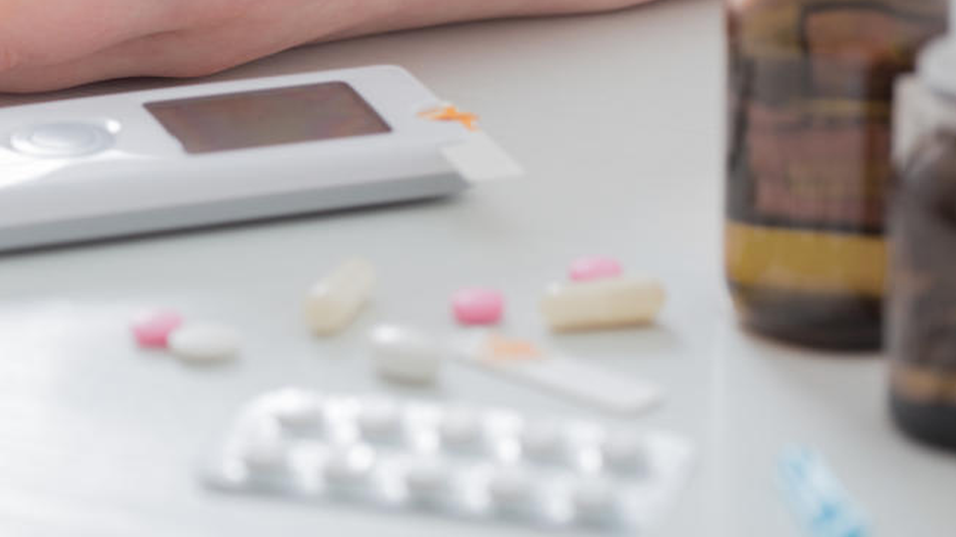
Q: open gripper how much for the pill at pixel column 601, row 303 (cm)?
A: 0.7 cm
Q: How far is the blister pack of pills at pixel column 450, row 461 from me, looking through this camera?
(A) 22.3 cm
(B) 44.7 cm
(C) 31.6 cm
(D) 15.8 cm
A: B
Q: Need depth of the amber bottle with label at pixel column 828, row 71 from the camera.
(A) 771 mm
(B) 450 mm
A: B
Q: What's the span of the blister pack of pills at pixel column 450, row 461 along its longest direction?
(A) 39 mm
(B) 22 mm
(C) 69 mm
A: C
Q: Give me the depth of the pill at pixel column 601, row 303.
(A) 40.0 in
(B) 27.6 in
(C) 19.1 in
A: C
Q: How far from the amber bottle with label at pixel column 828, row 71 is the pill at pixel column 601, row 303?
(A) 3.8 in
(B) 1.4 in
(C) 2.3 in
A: C
